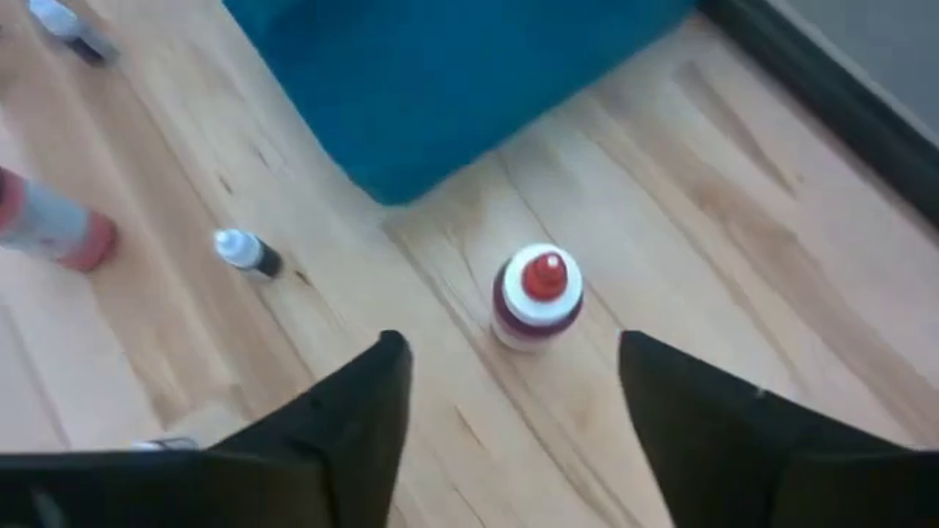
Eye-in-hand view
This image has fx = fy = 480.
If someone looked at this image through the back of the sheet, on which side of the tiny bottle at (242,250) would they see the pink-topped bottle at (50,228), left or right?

Right.

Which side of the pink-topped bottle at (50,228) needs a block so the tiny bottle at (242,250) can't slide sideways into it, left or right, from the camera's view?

Right.

